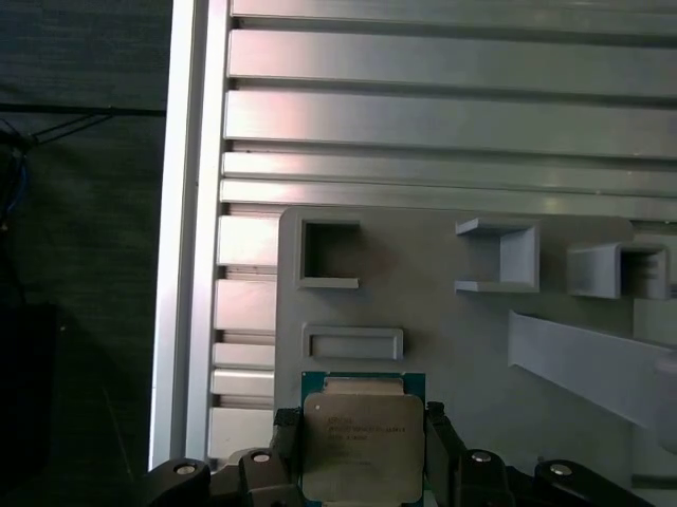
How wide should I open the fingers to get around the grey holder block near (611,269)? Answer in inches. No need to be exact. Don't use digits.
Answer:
one inch
